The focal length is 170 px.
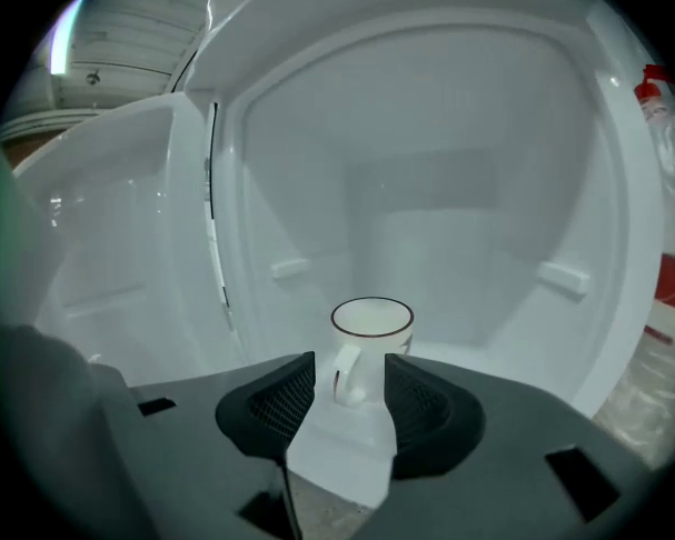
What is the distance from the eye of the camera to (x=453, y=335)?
0.371m

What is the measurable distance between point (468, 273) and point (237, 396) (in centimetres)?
44.7

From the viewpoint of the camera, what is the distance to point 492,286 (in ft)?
1.011

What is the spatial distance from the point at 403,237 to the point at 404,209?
66mm

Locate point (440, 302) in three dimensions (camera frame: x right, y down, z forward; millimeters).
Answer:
(258, 83, 373)

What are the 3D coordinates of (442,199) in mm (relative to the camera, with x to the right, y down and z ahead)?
(232, -158, 318)

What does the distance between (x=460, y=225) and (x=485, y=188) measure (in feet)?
0.330

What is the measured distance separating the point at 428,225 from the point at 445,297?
0.595 feet

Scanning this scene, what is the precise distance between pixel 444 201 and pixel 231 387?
434 mm

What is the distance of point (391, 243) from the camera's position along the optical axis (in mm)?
394

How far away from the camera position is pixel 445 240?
1.111 ft

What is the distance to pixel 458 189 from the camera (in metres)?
0.295

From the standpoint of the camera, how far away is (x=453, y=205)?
1.019 feet

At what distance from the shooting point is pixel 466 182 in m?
0.283

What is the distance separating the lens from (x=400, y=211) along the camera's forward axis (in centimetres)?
36.6

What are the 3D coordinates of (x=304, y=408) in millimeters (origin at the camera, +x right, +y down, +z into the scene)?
(-20, 81, 81)

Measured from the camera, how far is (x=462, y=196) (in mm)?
296
